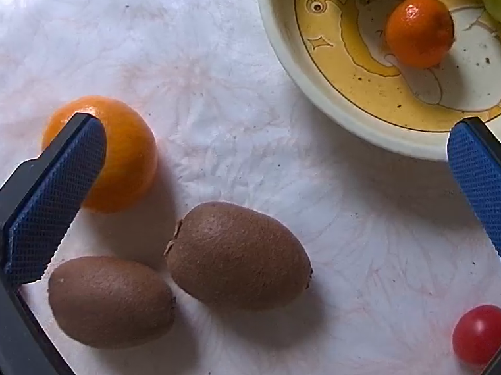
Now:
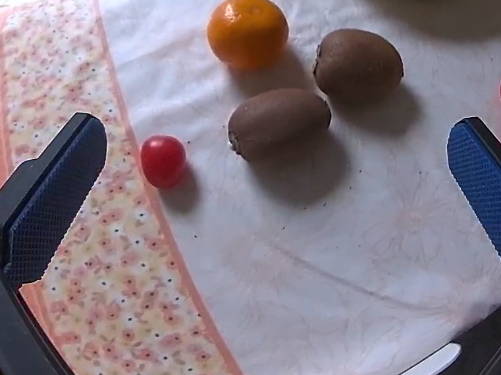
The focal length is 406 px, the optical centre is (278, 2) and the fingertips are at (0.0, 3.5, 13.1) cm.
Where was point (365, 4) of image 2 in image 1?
[306, 128]
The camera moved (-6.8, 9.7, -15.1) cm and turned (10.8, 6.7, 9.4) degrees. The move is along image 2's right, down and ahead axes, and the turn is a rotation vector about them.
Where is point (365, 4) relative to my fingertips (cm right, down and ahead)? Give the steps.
Match in image 1: (306, 128)
Lens distortion: small
Without the rotation = (306, 128) rotated by (-10.8, -6.7, -9.4) degrees = (287, 214)
Shift in y = 214 − 4 = 210 px
Pixels from centre = 214 − 2 = 212 px
Depth = (focal length × move down − pixels from centre × move ahead) ÷ shift = (406 × 9.7 − 212 × (-15.1)) ÷ 210 = (3938.2 − (-3201.2)) ÷ 210 = 7139.4 ÷ 210 = 34.0 cm
Right of the camera = (x − centre x) × depth ÷ focal length = (365 − 278) × 34.0 ÷ 406 = 7.3 cm
Down from the camera = (y − centre y) × depth ÷ focal length = (4 − 2) × 34.0 ÷ 406 = 0.2 cm
Offset = (right, down, depth) − fingertips = (7.3, 0.2, 34.0) − (0.0, 3.5, 13.1) = (7.3, -3.3, 20.9) cm
Is that point where the fingertips would close? no
